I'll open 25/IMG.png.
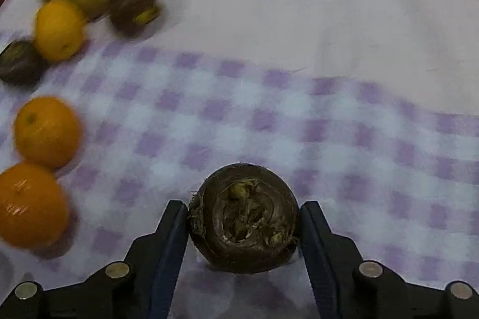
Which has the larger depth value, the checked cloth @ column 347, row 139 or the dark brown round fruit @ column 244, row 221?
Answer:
The checked cloth
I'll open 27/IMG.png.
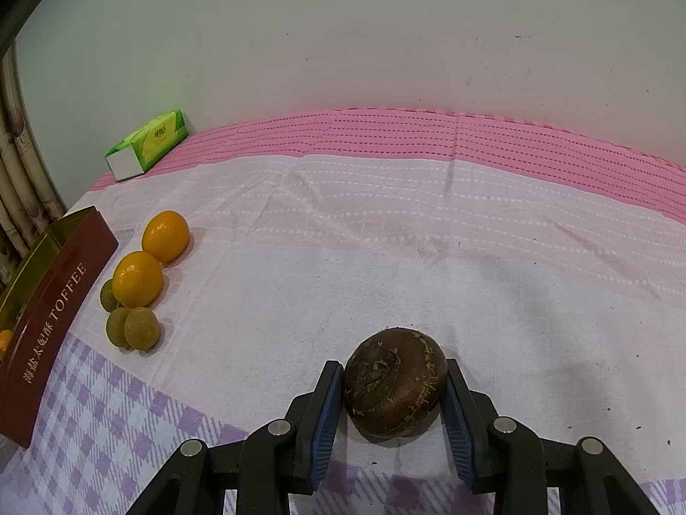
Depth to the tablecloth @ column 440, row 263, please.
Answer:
16.8 centimetres
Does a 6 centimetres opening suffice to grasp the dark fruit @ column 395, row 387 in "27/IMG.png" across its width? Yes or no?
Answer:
Yes
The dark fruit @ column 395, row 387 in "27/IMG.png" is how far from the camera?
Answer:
9.5 centimetres
